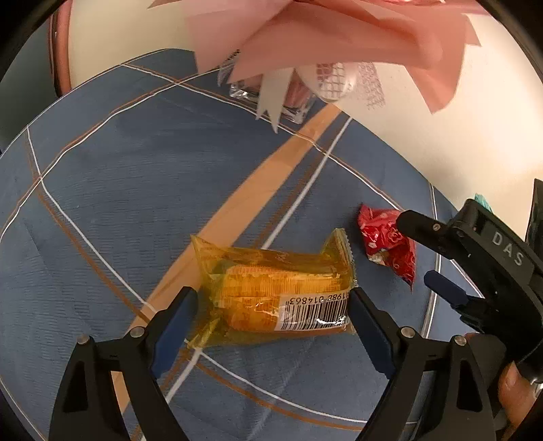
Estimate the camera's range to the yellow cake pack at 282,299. approx. 4.0 in
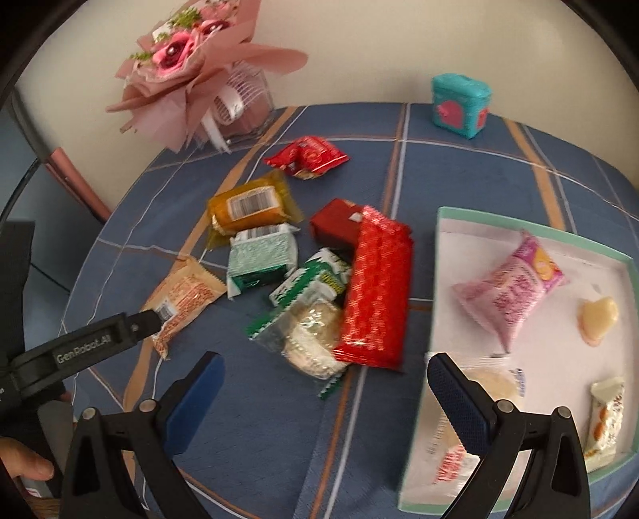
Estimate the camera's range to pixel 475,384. approx. 2.9 in
